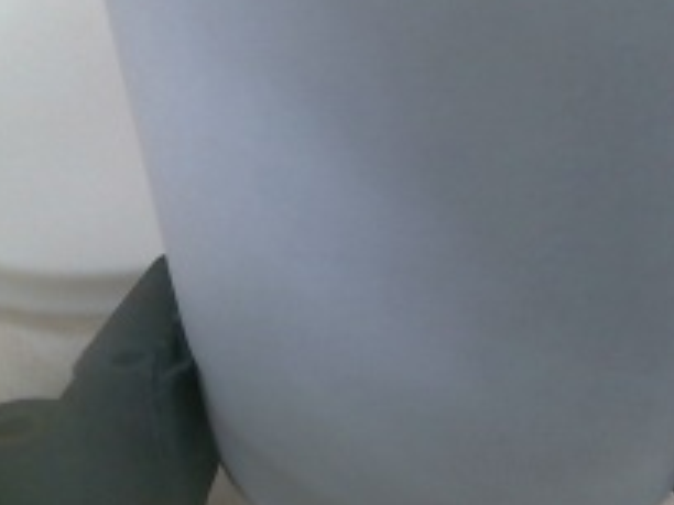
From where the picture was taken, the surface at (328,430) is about six centimetres away.
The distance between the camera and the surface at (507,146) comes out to five centimetres.
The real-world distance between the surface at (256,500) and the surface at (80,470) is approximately two centimetres.
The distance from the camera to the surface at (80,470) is six centimetres.
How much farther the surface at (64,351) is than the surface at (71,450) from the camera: six centimetres.
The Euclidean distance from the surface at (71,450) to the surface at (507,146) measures four centimetres.
